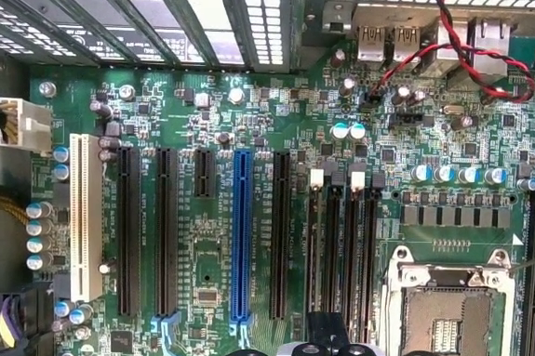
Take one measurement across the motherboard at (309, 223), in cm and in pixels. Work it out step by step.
Real size ≈ 27.1 cm
Opposite edges: (32, 245), (529, 206)
Size in the image = √((529 − 32)² + (245 − 206)²) = 499 px
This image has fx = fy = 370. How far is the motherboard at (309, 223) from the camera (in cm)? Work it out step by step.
Depth = focal length × real size / size in the image = 370 × 27.1 / 499 = 20.1 cm
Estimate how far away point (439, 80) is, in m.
0.199
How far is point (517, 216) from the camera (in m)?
0.205
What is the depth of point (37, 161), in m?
0.195
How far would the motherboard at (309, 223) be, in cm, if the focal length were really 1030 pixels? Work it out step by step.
Depth = focal length × real size / size in the image = 1030 × 27.1 / 499 = 55.9 cm
